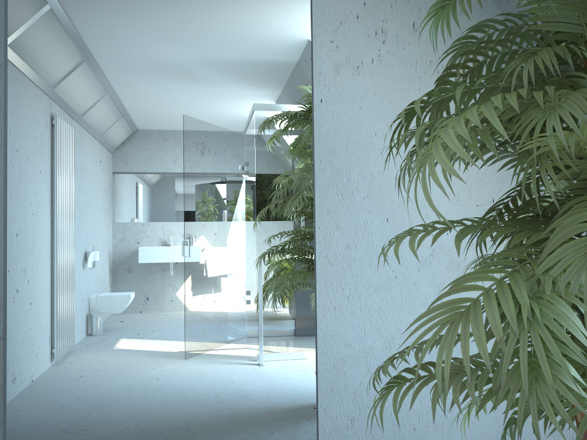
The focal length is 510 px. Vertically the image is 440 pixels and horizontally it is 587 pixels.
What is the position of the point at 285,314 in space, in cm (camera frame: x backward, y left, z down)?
(-192, 3, 36)

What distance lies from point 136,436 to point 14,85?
132cm

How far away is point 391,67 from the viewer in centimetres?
201

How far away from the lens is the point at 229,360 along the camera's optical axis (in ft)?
6.18

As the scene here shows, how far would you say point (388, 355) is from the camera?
6.48 ft

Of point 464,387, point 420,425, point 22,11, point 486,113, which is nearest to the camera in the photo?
point 486,113

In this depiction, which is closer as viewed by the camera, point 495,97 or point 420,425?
point 495,97

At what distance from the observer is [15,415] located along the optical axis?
175 cm

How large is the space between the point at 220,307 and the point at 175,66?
2.98 ft

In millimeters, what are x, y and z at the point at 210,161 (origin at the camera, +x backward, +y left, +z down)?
(-1893, 311, -217)

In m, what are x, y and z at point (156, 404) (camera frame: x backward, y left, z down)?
(-1.83, 0.50, 0.66)

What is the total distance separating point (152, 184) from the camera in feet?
6.09

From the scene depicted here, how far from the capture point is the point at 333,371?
6.34ft

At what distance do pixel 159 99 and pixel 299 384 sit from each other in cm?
118

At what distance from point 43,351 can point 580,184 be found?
1715mm

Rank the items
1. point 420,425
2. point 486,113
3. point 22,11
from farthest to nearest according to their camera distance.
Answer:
point 420,425
point 22,11
point 486,113

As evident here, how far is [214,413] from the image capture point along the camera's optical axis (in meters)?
1.87

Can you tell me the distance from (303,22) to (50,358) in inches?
60.9

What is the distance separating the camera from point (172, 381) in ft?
6.05

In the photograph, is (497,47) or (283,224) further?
(497,47)

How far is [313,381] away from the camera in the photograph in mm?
1934

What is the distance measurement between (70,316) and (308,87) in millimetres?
1212

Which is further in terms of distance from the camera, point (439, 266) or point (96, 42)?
point (439, 266)
